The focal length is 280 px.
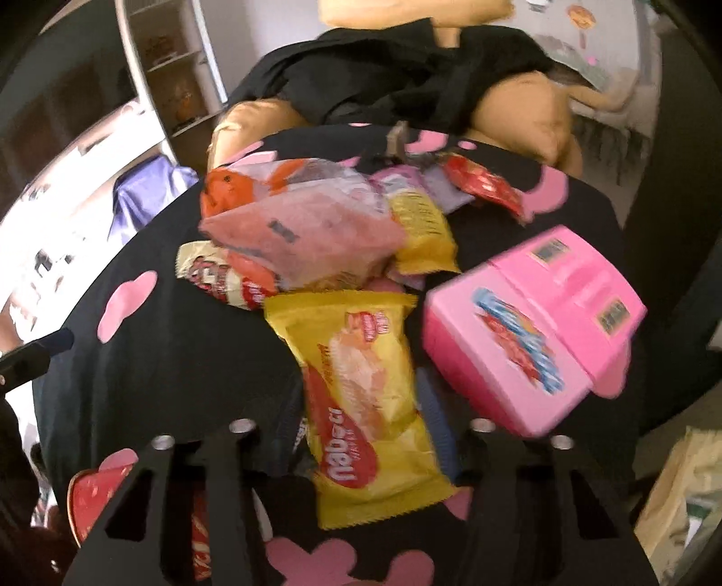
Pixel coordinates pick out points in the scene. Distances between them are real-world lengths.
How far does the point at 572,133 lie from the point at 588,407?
43.1cm

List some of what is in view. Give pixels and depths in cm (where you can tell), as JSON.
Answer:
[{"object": "pink toy box", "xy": [533, 325], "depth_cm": 9.6}, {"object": "paper bag", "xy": [682, 501]}, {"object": "yellow biscuit packet", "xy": [366, 397], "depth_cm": 11.9}]

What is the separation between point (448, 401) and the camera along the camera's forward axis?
87 mm

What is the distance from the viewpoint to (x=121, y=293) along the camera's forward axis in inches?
8.27

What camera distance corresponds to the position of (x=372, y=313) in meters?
0.144

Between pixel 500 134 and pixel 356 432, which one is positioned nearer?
pixel 356 432

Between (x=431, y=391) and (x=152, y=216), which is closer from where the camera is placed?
(x=431, y=391)

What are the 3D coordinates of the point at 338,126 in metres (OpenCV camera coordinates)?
(-0.036, -0.271, 0.365)

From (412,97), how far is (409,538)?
1.783 feet

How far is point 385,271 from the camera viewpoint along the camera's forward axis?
0.561ft

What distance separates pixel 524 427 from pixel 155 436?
19.6 centimetres

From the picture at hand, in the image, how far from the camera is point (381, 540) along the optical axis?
0.296 feet

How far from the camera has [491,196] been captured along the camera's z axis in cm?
19.0

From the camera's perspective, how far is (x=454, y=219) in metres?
0.213

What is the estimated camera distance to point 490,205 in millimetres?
222

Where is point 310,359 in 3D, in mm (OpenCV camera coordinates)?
(-24, 26, 127)

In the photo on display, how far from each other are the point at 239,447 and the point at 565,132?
17.88 inches
